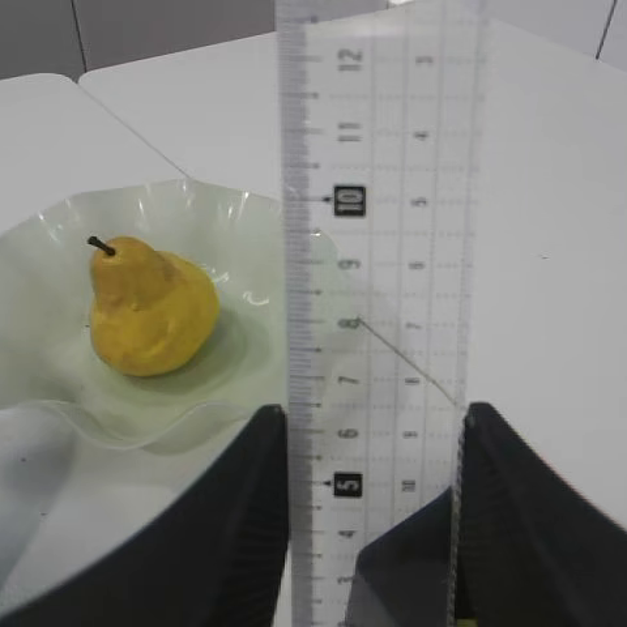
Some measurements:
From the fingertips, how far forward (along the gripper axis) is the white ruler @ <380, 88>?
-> 0.7 cm.
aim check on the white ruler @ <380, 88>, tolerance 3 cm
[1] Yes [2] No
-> 2
